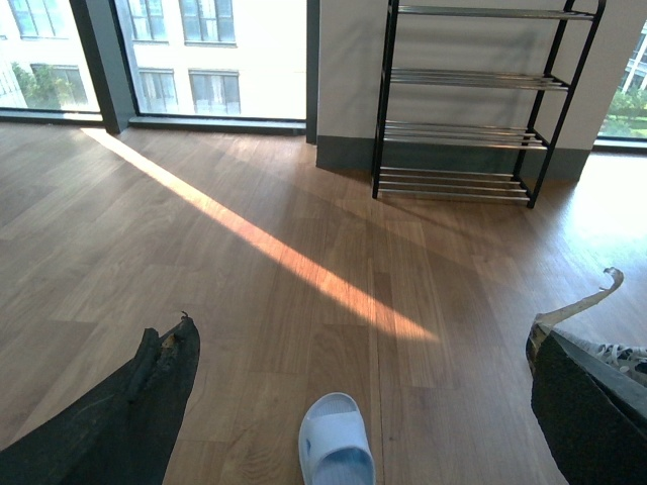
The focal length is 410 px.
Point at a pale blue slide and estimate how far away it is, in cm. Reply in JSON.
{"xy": [336, 457], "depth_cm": 51.0}
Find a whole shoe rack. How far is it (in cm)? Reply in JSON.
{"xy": [389, 179], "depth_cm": 134.1}
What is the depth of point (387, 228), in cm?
107.0
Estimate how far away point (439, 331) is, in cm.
76.4
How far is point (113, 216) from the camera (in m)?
1.109
